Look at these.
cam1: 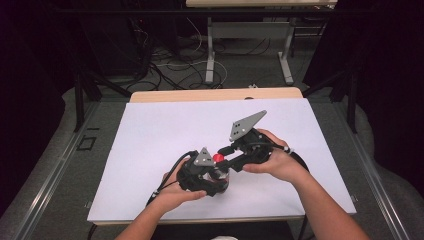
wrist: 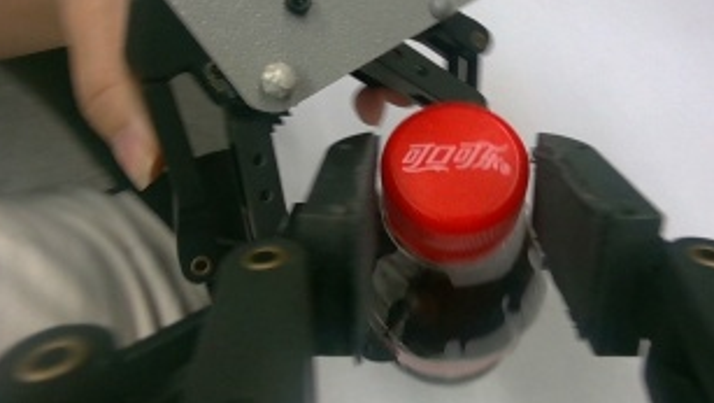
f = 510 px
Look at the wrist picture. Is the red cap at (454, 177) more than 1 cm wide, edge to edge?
yes
